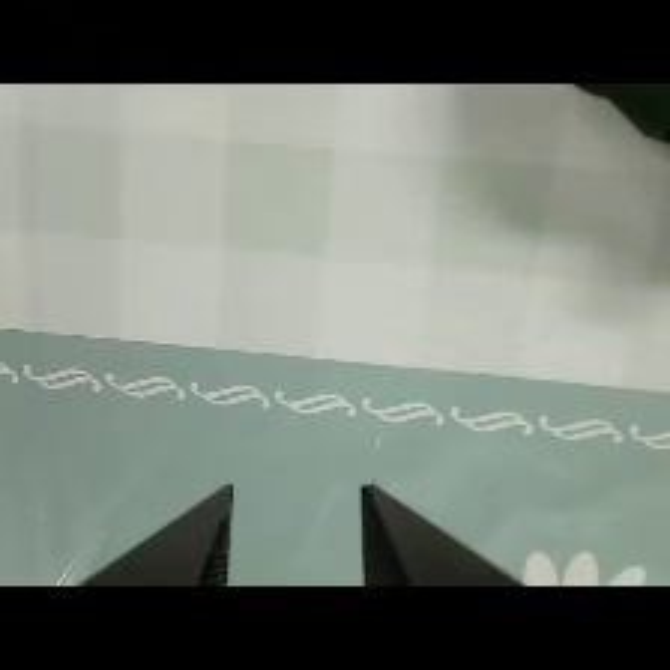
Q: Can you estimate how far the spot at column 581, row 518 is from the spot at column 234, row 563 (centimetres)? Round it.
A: 15 centimeters
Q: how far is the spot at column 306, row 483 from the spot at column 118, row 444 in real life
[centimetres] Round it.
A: 8 centimeters
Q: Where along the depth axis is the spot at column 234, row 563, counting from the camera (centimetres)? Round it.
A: 31 centimeters
